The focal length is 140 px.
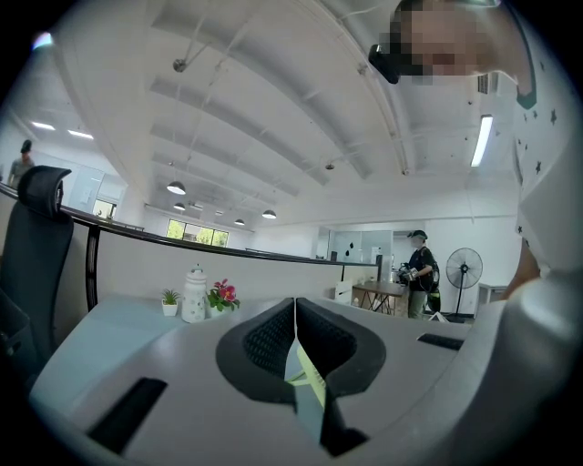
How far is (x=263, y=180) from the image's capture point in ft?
15.16

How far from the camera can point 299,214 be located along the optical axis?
17.845ft

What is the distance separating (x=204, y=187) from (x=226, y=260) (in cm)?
585.6

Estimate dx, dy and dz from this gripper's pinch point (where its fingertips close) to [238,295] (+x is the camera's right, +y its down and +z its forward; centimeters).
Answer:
(-28.0, 27.1, 52.9)

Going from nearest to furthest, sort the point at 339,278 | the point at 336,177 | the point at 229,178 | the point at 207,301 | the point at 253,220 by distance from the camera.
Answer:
the point at 207,301
the point at 339,278
the point at 336,177
the point at 229,178
the point at 253,220

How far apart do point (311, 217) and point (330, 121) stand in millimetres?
3215

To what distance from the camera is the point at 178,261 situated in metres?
0.47

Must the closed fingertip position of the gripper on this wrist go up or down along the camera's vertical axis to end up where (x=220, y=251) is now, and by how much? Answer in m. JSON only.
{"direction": "down", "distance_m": 0.040}

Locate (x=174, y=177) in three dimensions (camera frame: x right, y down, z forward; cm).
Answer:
(-445.4, -209.8, 409.0)

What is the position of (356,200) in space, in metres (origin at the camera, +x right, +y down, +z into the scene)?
(1.971, -0.952, 3.891)

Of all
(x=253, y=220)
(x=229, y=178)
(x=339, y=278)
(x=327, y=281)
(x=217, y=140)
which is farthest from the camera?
(x=253, y=220)

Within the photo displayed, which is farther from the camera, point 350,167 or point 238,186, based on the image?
point 238,186

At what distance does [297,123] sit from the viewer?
2.51 m

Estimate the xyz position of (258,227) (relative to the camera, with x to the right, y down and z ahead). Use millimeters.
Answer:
(-1528, -183, 6193)

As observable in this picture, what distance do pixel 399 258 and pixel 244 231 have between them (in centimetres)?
633.8

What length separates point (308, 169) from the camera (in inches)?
151.12

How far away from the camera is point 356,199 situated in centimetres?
389.9

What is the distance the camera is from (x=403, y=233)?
14.814 ft

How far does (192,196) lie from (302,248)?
5116mm

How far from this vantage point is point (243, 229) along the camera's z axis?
5.67 metres

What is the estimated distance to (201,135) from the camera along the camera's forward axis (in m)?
2.84

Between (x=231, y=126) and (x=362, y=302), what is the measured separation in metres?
4.08

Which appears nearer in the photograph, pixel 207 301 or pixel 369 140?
pixel 207 301

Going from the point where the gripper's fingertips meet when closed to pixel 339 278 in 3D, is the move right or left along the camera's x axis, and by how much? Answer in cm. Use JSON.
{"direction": "right", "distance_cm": 48.6}

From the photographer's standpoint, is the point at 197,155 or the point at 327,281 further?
the point at 197,155

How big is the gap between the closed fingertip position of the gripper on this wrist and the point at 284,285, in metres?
0.80

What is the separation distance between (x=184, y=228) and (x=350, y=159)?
6256 millimetres
